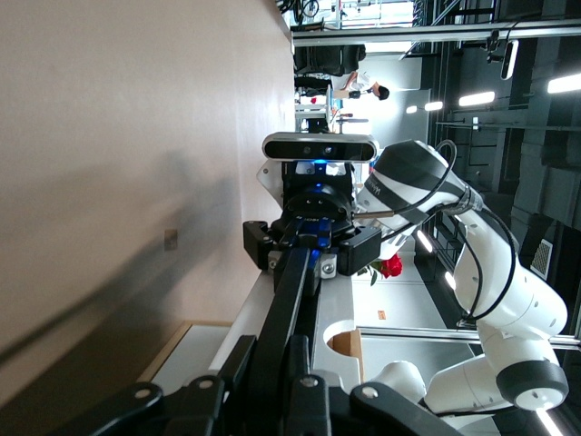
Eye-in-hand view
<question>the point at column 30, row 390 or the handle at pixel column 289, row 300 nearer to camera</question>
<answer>the handle at pixel column 289, row 300</answer>
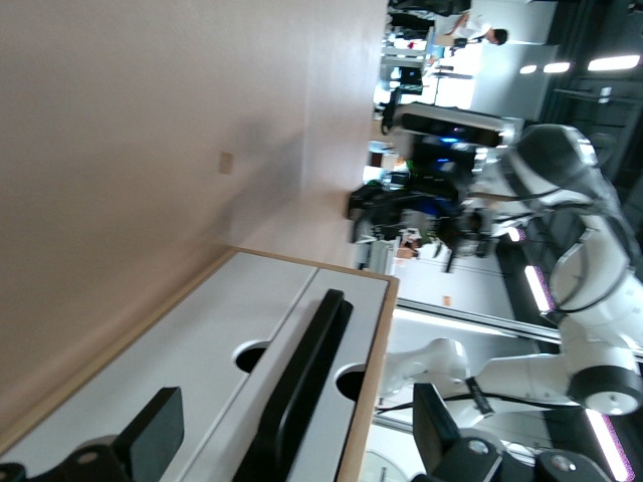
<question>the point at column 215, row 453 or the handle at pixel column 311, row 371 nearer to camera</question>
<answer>the point at column 215, row 453</answer>
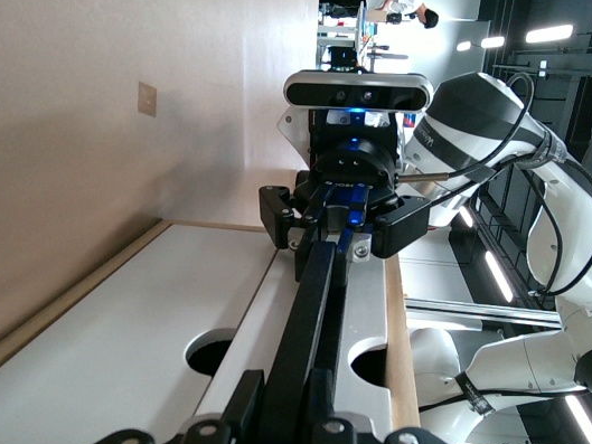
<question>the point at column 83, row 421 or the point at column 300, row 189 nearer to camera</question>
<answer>the point at column 83, row 421</answer>
